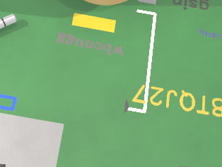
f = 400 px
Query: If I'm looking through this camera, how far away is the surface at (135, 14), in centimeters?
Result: Approx. 31 cm
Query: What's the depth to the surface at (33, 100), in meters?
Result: Approx. 0.27 m
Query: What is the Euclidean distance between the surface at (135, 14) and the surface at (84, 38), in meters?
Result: Approx. 0.05 m
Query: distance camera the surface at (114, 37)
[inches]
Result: Approx. 12 in
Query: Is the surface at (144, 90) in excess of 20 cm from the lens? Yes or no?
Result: Yes
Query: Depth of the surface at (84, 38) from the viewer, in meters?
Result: Approx. 0.30 m
